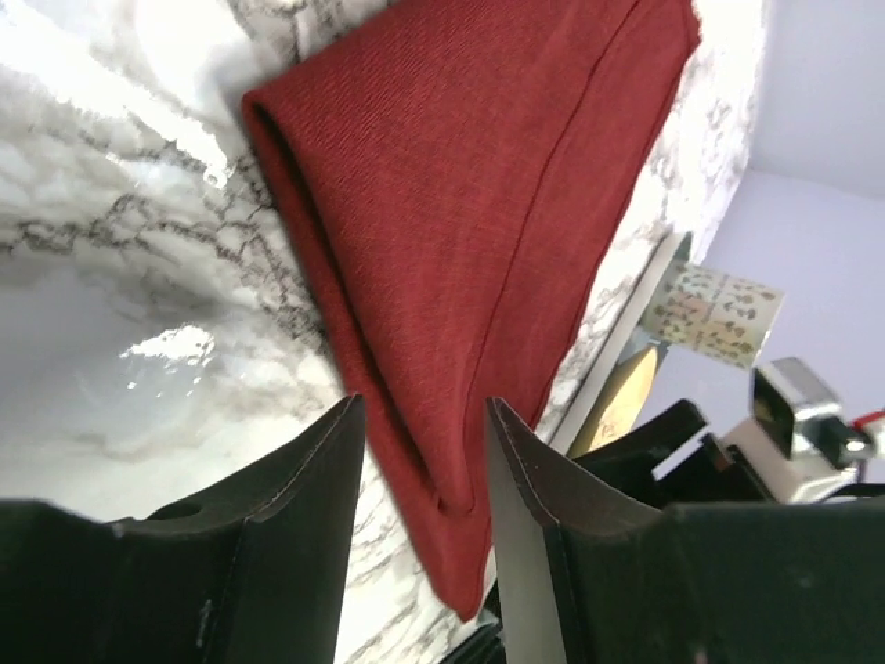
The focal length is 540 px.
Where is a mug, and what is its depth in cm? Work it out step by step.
Position in the image: (712, 310)
Edges: (697, 350), (724, 273)
Size in the image = sqrt((724 - 697)^2 + (350 - 273)^2) = 82 px
Real size: about 8.2 cm
Distance from the camera = focal length * real size / size in the image = 540 * 8.2 / 82 = 54.0 cm
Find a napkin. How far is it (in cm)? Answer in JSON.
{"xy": [484, 179], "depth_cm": 21.9}
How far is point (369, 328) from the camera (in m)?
0.188
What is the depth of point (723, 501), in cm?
29.8
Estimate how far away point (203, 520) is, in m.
0.067
